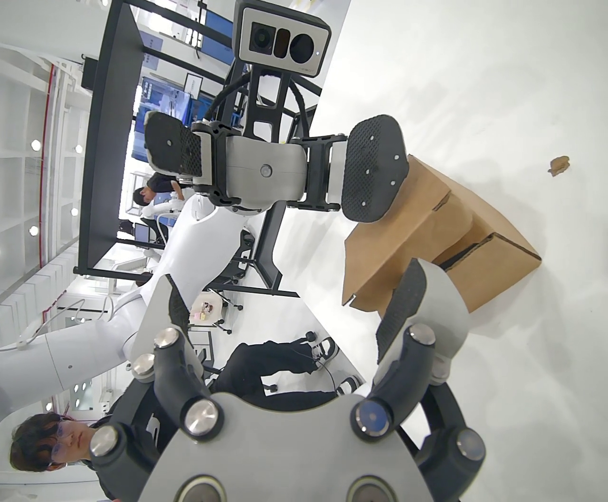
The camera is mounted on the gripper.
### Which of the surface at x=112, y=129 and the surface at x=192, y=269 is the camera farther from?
the surface at x=112, y=129

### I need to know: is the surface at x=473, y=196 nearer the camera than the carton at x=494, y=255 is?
no

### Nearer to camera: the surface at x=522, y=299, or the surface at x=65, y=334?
the surface at x=522, y=299

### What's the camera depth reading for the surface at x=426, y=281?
around 8.2 cm

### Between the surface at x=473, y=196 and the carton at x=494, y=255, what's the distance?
around 6.4 cm

